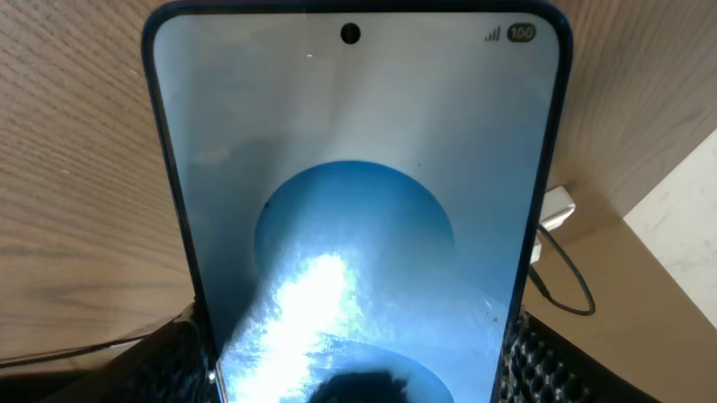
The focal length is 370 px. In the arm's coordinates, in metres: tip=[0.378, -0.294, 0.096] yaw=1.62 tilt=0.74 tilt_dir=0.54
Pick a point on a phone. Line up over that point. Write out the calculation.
Phone: at (356, 116)
Where the gripper would land: (357, 330)
Error right in the picture ~ 0.012 m
Error up in the picture ~ 0.044 m
Picture right, in the arm's axes = (cos(yaw), sin(yaw)) = (cos(1.62), sin(1.62)) = (-0.049, 0.999)
Picture up, in the arm's axes = (-sin(yaw), cos(yaw)) = (-0.999, -0.049)
Move = error right * picture right + error up * picture up = 0.012 * (-0.049, 0.999) + 0.044 * (-0.999, -0.049) = (-0.045, 0.010) m
New position = tip + move = (0.378, -0.294) + (-0.045, 0.010) = (0.333, -0.284) m
Distance to move = sqrt((-0.045)**2 + 0.010**2) = 0.046 m
Lined up before moving (within 0.02 m)? 0.046 >= 0.02, so no
